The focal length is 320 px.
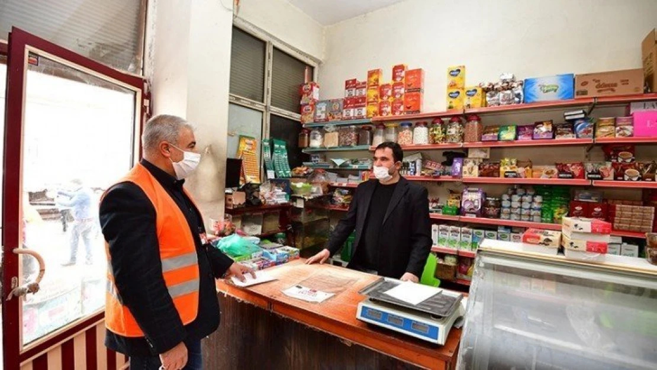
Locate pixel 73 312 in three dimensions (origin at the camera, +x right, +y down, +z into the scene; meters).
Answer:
(-1.90, 0.95, 2.37)

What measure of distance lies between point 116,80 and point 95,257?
1.47 m

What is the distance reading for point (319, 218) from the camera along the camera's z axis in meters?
4.68

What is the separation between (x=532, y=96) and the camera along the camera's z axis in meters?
3.24

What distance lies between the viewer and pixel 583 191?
3154 millimetres

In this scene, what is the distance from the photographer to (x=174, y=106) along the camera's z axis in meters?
2.95

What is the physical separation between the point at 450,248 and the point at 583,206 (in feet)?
4.26

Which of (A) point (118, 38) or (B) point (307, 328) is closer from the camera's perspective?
(B) point (307, 328)

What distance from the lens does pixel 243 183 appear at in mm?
3721

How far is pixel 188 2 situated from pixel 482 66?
338 cm

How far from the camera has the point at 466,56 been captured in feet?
13.3

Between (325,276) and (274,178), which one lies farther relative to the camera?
(274,178)

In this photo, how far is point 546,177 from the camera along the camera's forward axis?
320 cm

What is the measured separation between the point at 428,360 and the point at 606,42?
390 cm

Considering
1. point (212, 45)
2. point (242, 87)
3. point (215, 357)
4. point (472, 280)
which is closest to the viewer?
point (472, 280)

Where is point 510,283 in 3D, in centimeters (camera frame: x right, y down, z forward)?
(75, 41, 131)

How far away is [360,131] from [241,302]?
121 inches

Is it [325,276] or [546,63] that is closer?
[325,276]

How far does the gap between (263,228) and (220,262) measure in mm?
2065

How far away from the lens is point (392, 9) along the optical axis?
181 inches

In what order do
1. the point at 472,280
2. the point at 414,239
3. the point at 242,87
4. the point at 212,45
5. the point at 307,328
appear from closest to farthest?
the point at 472,280
the point at 307,328
the point at 414,239
the point at 212,45
the point at 242,87

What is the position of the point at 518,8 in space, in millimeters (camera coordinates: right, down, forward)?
(2248, -2084, 3750)

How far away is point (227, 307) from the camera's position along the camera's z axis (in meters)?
2.05
